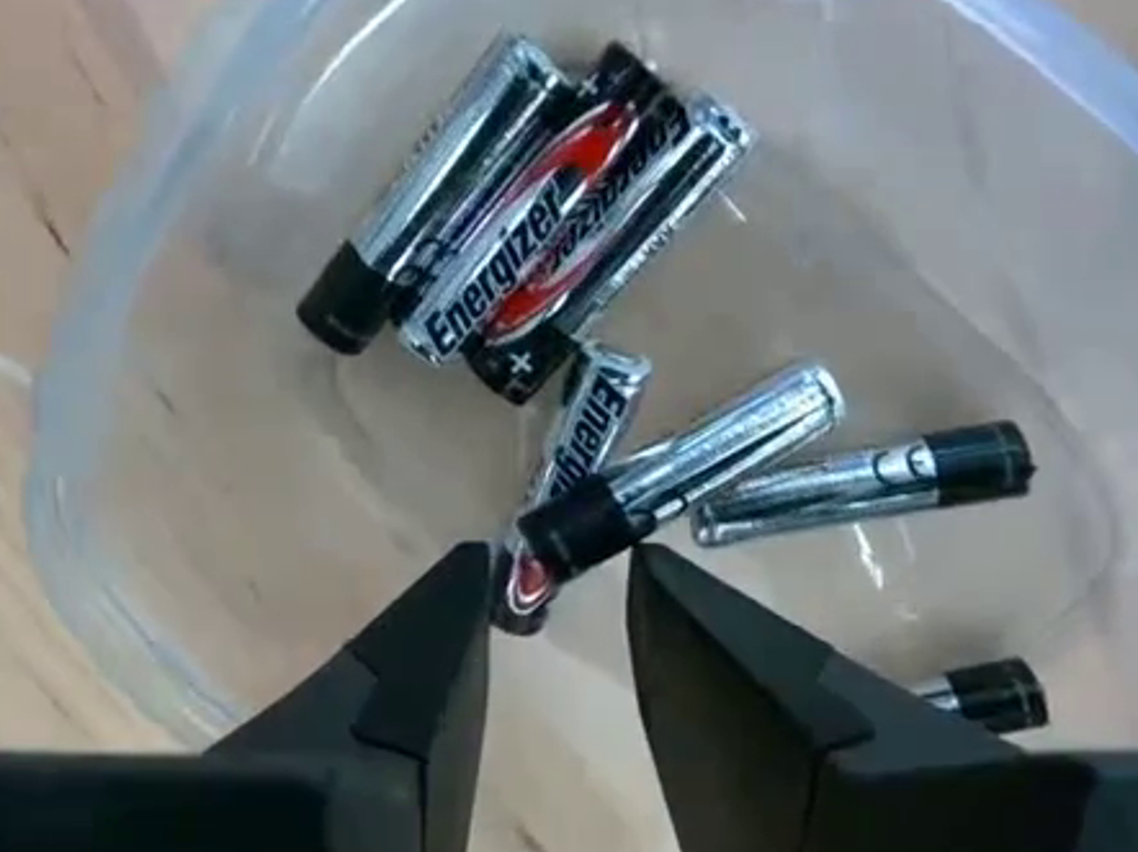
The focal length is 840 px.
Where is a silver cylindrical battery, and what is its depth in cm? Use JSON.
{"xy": [500, 122], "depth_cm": 10.0}
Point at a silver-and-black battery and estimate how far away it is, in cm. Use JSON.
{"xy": [611, 510], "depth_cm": 11.1}
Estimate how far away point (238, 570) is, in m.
0.133
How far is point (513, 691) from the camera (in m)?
0.137
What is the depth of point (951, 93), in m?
0.099
